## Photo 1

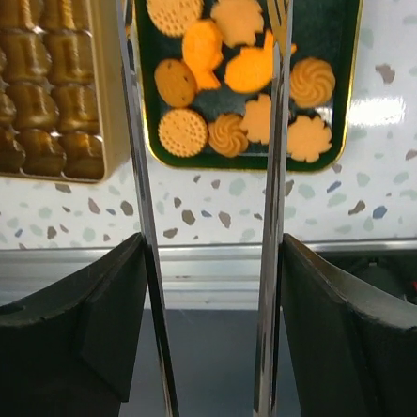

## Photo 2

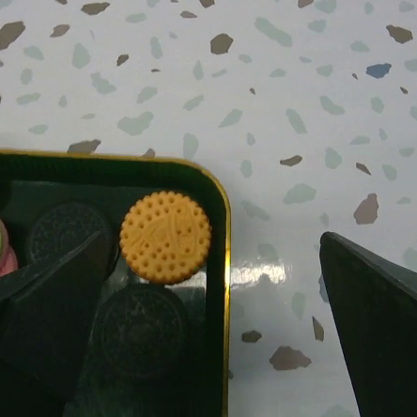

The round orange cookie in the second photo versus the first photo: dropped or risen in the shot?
dropped

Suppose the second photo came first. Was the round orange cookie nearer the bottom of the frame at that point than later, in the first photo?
yes

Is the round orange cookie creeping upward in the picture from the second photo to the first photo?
yes

